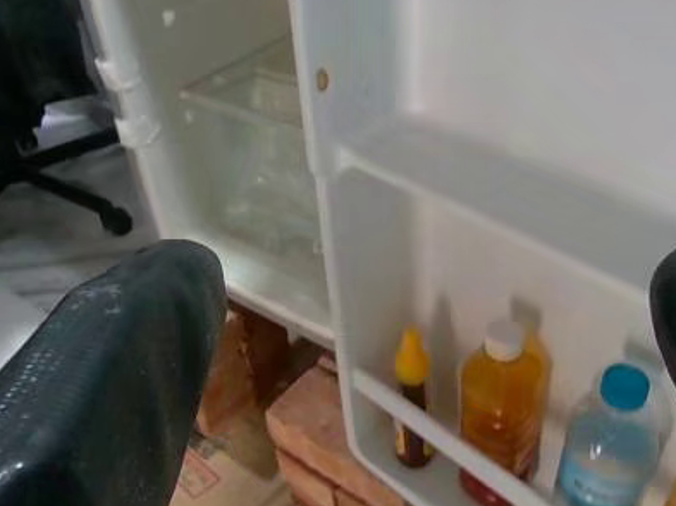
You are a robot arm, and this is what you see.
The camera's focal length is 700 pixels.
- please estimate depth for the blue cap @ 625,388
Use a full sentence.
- Measured from the camera, the blue cap @ 625,388 is 43.5 cm away.
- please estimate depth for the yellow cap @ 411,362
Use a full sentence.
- Measured from the camera, the yellow cap @ 411,362 is 58.4 cm away.
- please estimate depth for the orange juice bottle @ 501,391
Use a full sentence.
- Measured from the camera, the orange juice bottle @ 501,391 is 52.0 cm away.
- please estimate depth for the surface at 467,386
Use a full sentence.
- Measured from the camera, the surface at 467,386 is 54.1 cm away.
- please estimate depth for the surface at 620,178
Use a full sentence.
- Measured from the camera, the surface at 620,178 is 38.8 cm away.
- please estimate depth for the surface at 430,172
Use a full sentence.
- Measured from the camera, the surface at 430,172 is 44.1 cm away.
